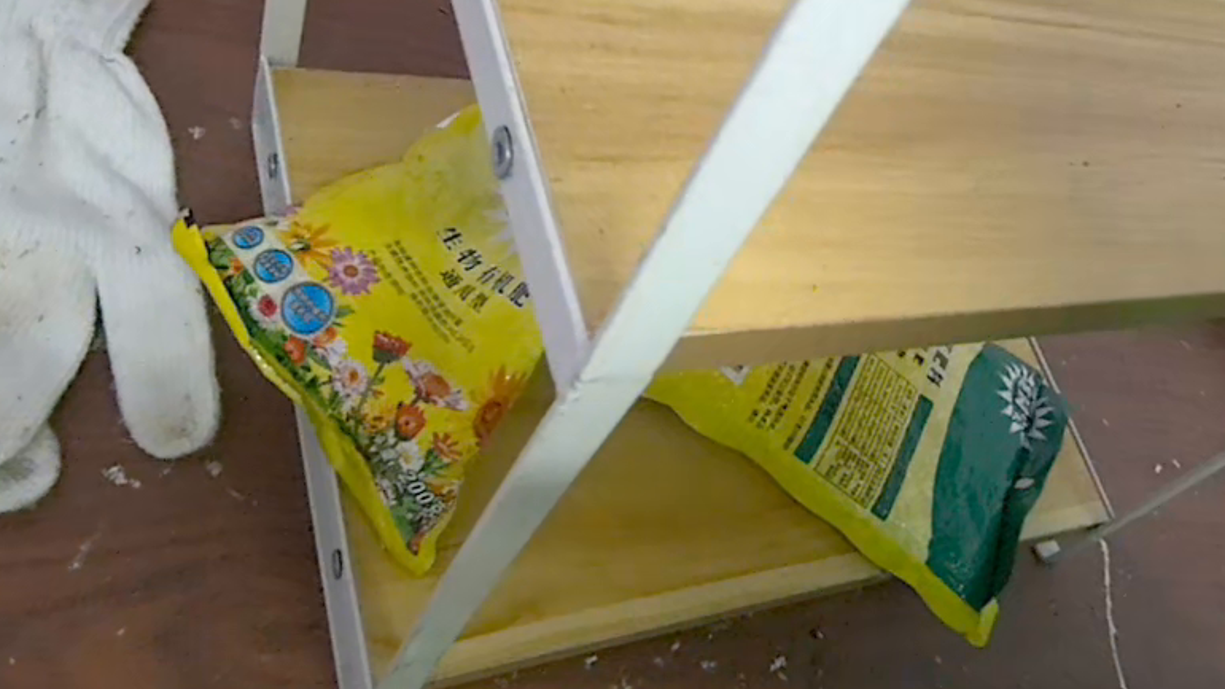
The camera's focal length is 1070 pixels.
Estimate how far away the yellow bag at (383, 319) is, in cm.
30.2
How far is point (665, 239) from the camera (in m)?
0.123
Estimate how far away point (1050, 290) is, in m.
0.199
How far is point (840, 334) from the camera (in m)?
0.175
